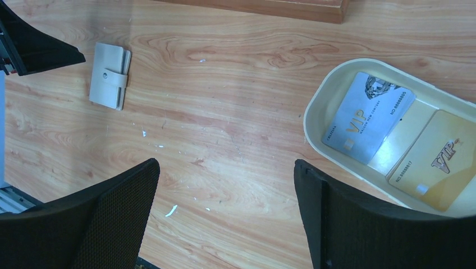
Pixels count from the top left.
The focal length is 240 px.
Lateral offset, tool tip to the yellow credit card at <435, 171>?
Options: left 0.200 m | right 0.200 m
right 0.200 m
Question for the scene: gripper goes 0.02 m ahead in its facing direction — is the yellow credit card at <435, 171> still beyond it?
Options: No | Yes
Yes
